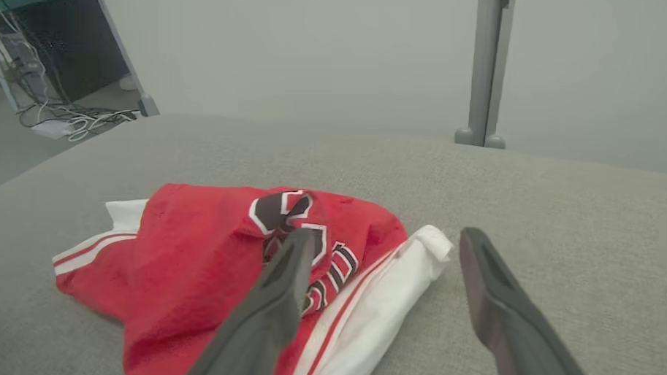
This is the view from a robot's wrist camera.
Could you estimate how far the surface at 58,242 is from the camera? 37.1 centimeters
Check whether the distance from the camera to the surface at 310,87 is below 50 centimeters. no
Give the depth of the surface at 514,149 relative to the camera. 69.4 centimeters
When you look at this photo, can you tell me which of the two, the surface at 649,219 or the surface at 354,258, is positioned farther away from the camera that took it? the surface at 649,219
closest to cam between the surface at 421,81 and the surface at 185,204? the surface at 185,204
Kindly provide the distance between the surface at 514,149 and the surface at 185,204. 63.2 centimeters
